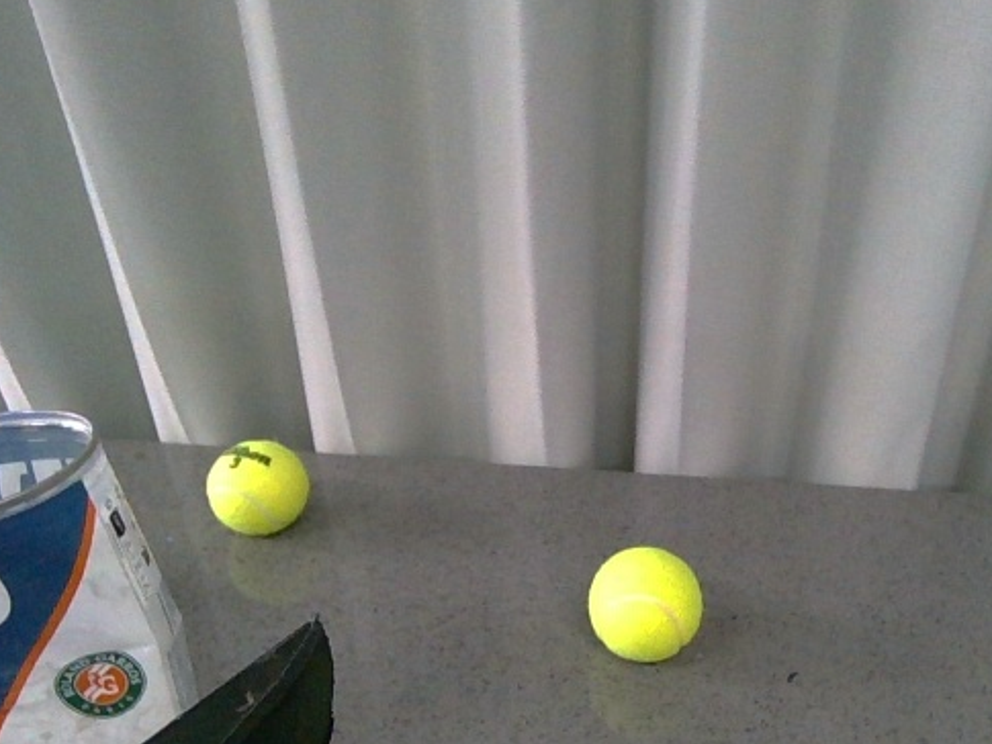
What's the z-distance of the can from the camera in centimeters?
27 cm

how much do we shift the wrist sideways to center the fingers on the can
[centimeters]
18 cm left

